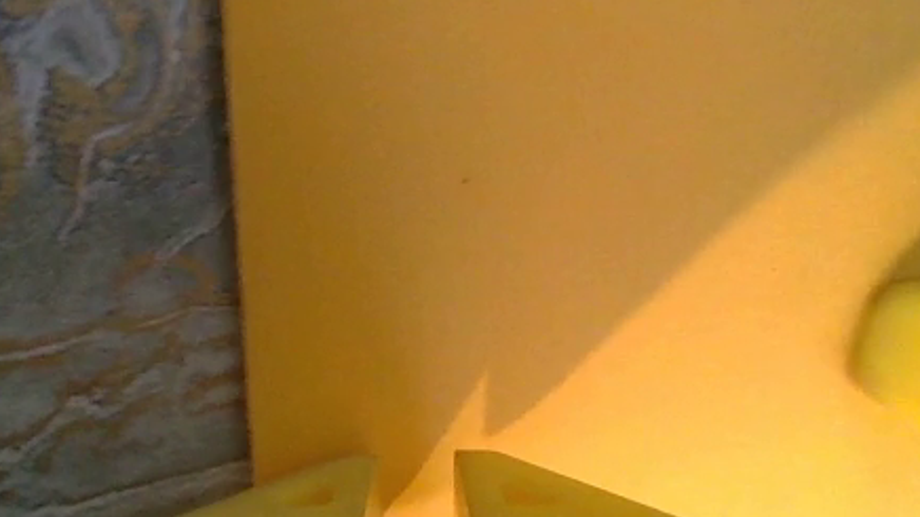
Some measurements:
To aim the arm at the paper at (598, 115), jog it 21 millimeters to the right and 38 millimeters up.
In this image, the depth of the paper at (598, 115) is roughly 93 millimeters.
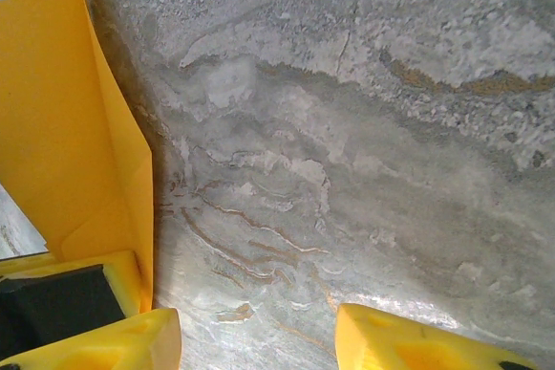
To aim the arm at the paper at (37, 103), jog it 99 millimeters to the left and 33 millimeters up.
In this image, the depth of the paper at (37, 103) is roughly 169 millimeters.
